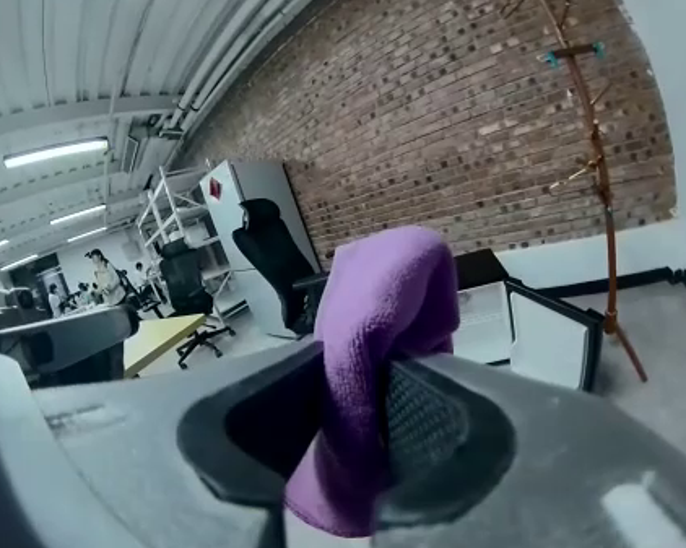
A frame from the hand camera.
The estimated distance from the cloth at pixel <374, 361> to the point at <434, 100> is 1.5 m.
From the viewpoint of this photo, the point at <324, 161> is 1.8 m away.
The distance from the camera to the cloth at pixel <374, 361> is 0.1 m.
